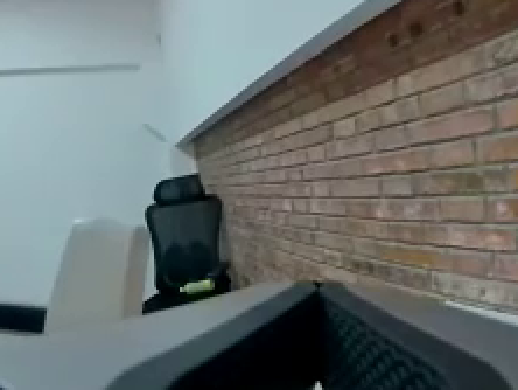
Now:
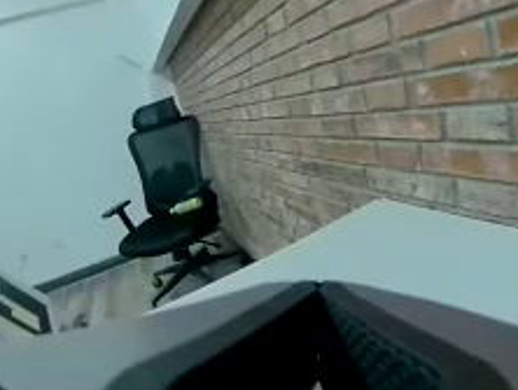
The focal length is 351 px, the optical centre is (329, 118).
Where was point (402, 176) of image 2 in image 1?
[471, 281]
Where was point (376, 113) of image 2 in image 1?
[450, 223]
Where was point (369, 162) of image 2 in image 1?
[436, 266]
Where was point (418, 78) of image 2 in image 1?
[499, 198]
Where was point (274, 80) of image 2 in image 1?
[332, 179]
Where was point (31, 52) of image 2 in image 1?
[58, 106]
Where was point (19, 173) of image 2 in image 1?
[24, 225]
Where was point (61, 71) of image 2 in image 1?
[85, 130]
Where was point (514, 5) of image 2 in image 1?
out of view
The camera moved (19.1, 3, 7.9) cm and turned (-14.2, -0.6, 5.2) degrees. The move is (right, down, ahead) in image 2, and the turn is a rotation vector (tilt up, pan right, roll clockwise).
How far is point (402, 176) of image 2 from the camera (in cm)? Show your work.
Same point in image 1: (471, 281)
Lens distortion: too large to triangulate
Estimated depth ≈ 66.5 cm
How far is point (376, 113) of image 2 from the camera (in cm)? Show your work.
Same point in image 1: (450, 223)
Lens distortion: too large to triangulate
Estimated depth ≈ 67.7 cm
